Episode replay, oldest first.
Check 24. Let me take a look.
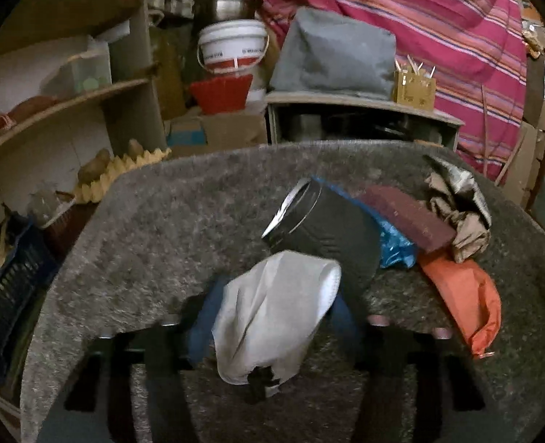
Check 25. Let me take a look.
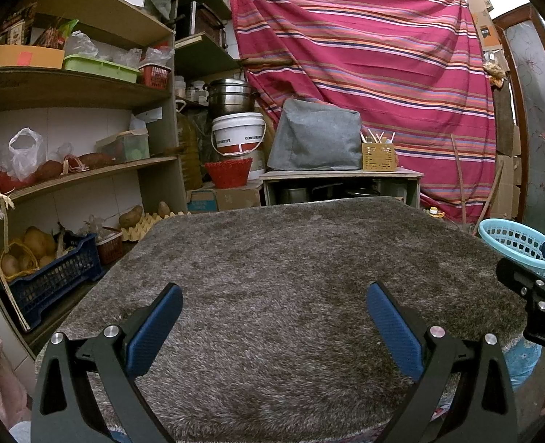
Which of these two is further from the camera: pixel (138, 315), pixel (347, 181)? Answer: pixel (347, 181)
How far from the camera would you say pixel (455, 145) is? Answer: around 109.1cm
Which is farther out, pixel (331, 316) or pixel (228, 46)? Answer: pixel (228, 46)
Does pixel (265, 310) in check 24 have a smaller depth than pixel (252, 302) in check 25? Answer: yep
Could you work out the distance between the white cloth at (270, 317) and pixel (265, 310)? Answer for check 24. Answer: around 0.5cm
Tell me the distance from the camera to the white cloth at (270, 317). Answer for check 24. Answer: around 10.6cm
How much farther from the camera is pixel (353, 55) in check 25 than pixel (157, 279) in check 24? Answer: 85.2cm
